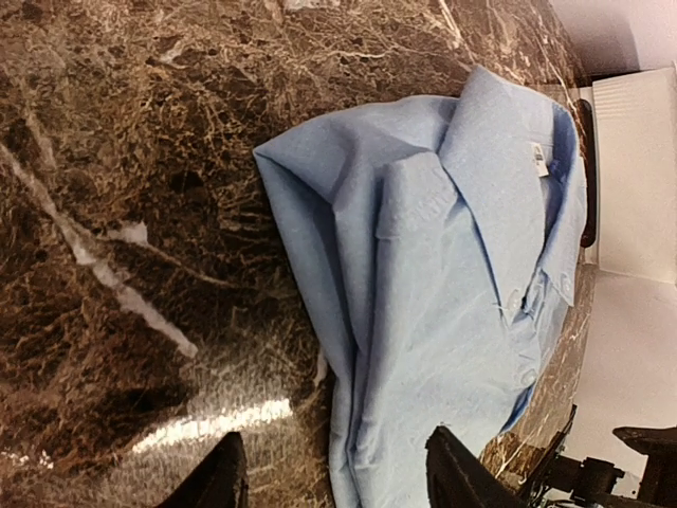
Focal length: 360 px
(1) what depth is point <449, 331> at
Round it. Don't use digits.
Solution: five inches
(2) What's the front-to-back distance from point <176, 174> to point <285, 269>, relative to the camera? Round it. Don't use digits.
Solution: one inch
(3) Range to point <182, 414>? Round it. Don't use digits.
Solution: four inches
